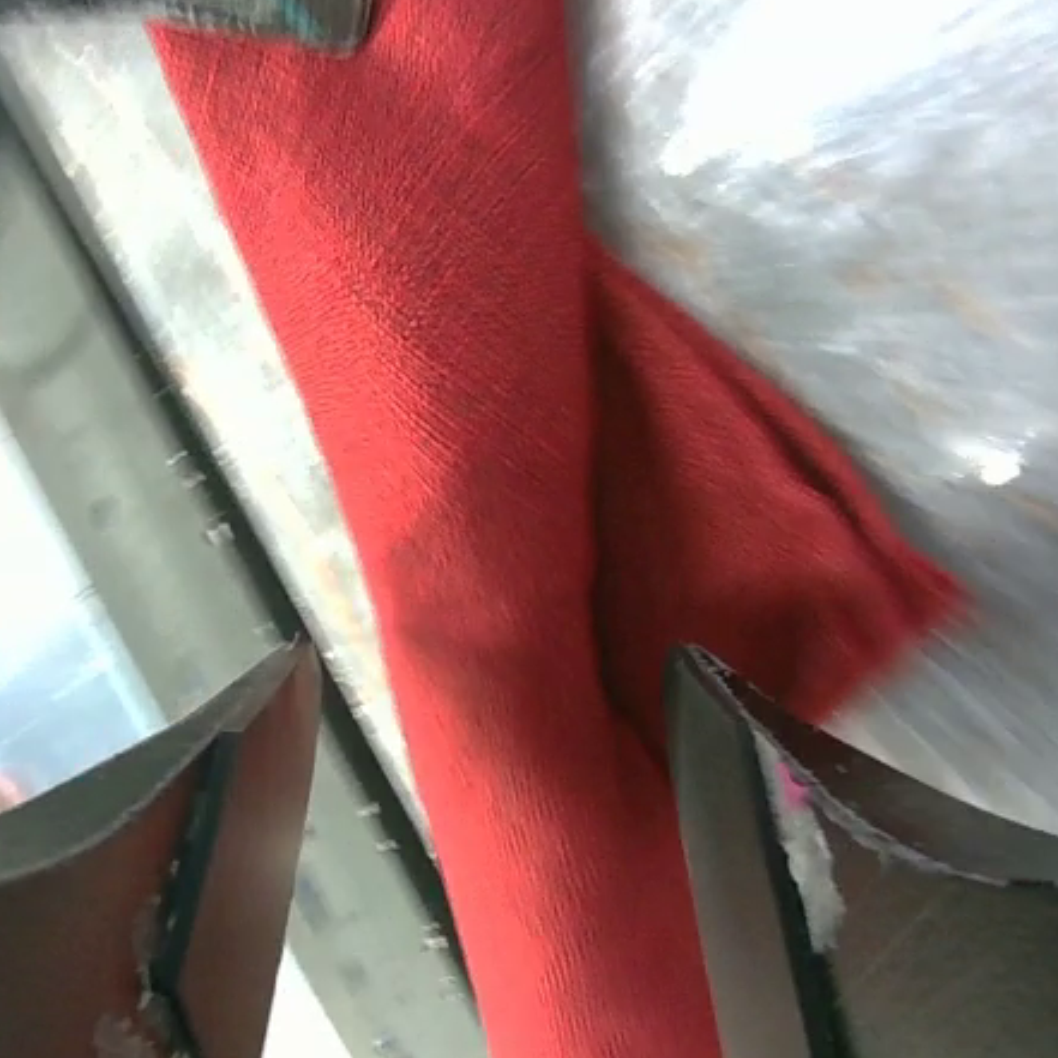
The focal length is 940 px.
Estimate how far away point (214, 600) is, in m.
0.29
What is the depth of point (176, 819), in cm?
8.6
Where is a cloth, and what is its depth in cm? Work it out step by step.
Position in the image: (579, 490)
Edge pixels: (371, 592), (829, 442)
Size in the image = sqrt((829 - 371)^2 + (592 - 442)^2) = 482 px
Actual size ≈ 7.5 cm
Depth = focal length * actual size / size in the image = 940 * 7.5 / 482 = 14.6 cm
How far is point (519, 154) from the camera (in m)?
0.13
